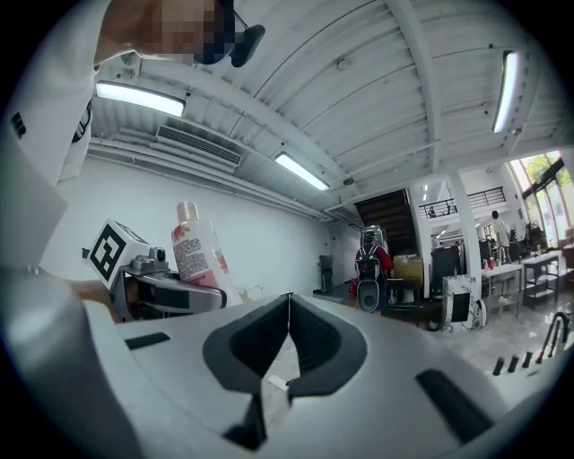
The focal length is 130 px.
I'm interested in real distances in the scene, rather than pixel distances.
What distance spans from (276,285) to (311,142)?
9.548 feet

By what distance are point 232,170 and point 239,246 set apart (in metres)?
1.398

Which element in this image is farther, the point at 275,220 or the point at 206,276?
the point at 275,220

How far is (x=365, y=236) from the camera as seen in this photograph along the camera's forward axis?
217.1 centimetres

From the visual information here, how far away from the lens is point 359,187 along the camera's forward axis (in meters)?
3.036

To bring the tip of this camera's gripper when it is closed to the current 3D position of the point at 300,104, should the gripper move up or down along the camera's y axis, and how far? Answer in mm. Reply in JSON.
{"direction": "up", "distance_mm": 1532}

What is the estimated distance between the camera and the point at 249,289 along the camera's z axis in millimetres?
2294

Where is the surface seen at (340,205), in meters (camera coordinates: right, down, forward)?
(1.310, -0.585, 3.365)

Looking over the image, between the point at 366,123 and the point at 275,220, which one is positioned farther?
the point at 275,220

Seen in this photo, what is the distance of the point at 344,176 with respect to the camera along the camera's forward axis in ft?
7.465

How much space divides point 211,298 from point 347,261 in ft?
20.381

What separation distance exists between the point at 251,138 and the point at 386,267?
9.300 feet

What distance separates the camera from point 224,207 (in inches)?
96.23

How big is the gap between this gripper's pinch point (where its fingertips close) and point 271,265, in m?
2.971

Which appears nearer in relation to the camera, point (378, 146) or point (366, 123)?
point (366, 123)

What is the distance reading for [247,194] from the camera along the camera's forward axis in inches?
107.54

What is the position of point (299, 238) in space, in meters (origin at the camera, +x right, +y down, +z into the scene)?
(0.248, 0.303, 3.722)

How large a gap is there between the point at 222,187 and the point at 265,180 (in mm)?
950

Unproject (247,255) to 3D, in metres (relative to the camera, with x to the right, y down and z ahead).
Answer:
(-0.848, 0.560, 2.597)

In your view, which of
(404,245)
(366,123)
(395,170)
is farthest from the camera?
(404,245)

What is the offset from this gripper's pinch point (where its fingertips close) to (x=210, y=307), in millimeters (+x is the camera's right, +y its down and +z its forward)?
(-89, 42, 28)

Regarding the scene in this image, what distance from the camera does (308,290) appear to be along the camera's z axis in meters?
3.614

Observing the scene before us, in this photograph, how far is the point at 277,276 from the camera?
2.993 metres

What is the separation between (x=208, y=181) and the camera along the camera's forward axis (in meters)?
2.225

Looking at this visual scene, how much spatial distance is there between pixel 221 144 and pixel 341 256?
5325 millimetres

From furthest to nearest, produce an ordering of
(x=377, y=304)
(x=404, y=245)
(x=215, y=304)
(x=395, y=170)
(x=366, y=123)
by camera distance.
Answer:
(x=404, y=245), (x=395, y=170), (x=377, y=304), (x=366, y=123), (x=215, y=304)

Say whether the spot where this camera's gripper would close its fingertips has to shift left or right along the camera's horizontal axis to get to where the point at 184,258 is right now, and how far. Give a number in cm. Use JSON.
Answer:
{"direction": "left", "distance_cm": 13.3}
